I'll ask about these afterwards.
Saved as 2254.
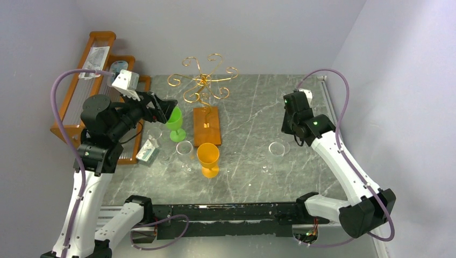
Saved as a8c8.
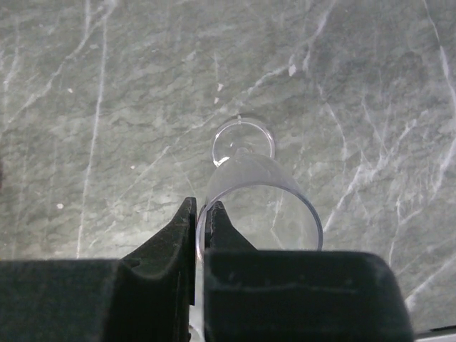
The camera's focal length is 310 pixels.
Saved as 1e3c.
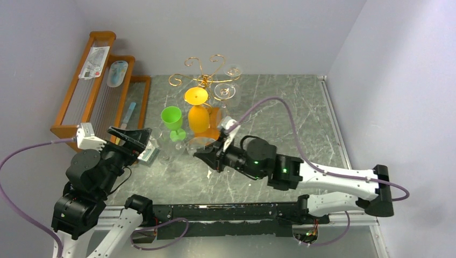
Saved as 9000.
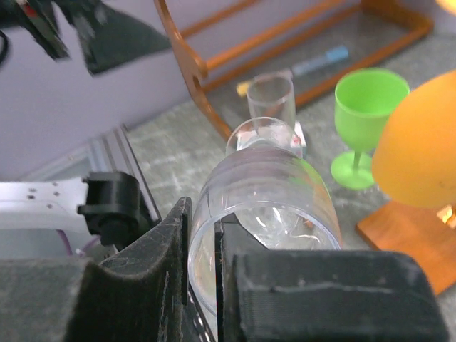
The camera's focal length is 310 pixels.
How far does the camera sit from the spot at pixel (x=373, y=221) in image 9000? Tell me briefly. Close to 17.2 inches.
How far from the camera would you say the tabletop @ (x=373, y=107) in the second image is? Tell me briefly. I'd say 13.1 inches.
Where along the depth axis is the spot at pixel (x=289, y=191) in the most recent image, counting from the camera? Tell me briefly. About 5.1 inches from the camera.
